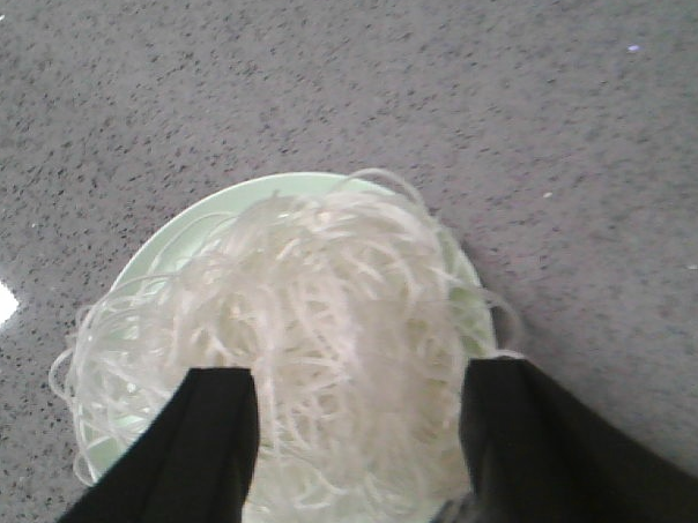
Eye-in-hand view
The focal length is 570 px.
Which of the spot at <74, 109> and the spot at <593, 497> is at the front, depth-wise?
the spot at <593, 497>
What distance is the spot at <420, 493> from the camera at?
about 22.2cm
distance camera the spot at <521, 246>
about 27.1cm
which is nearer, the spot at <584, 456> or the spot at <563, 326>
the spot at <584, 456>
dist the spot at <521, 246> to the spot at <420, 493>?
about 12.1cm
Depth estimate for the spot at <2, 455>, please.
about 26.4cm
